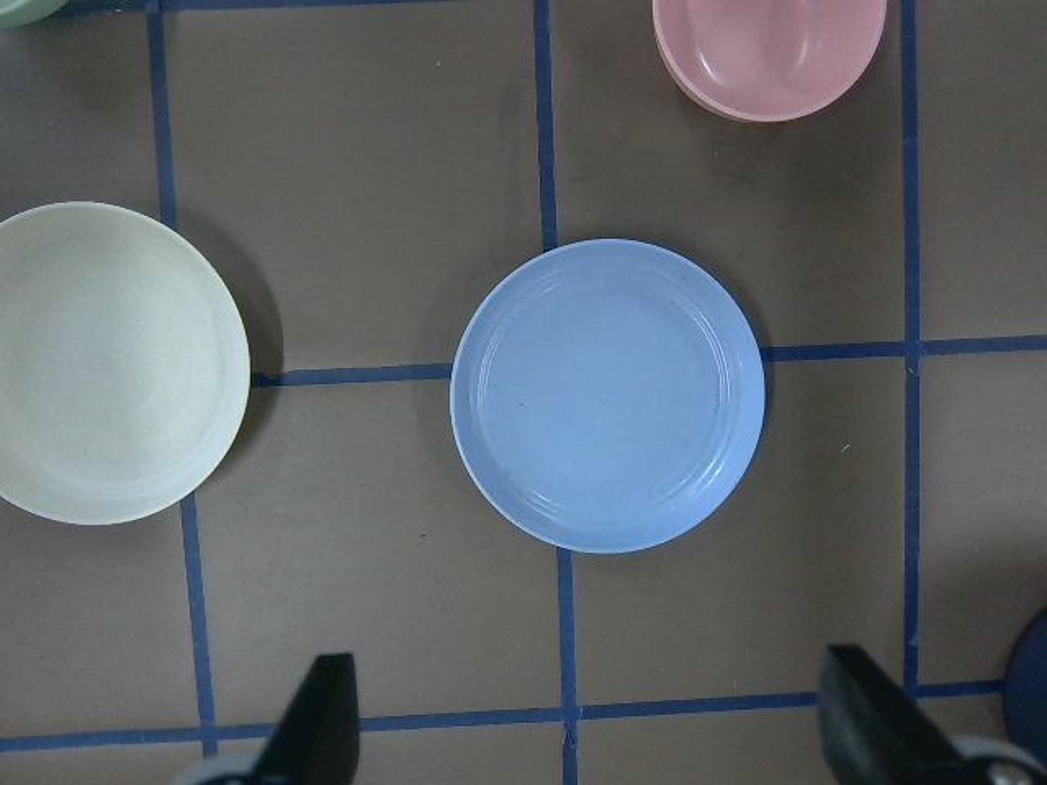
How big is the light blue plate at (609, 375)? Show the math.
Actual size ≈ 20.1 cm
Opposite edges: (607, 239), (607, 551)
Apparent size = 551 - 239 = 312 px
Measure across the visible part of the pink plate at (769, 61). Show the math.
Actual size ≈ 12.0 cm
Opposite edges: (665, 60), (871, 60)
Apparent size = 871 - 665 = 206 px
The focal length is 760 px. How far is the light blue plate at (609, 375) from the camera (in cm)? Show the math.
Distance from the camera = focal length * actual size / apparent size = 760 * 20.1 / 312 = 49.0 cm
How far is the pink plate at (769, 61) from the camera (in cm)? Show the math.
Distance from the camera = focal length * actual size / apparent size = 760 * 12.0 / 206 = 44.3 cm
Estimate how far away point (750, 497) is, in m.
0.514
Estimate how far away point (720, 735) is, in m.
0.528
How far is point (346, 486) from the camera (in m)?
0.506
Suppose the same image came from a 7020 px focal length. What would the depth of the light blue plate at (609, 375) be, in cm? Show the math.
Distance from the camera = focal length * actual size / apparent size = 7020 * 20.1 / 312 = 452.2 cm
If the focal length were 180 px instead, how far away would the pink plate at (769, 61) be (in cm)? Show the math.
Distance from the camera = focal length * actual size / apparent size = 180 * 12.0 / 206 = 10.5 cm
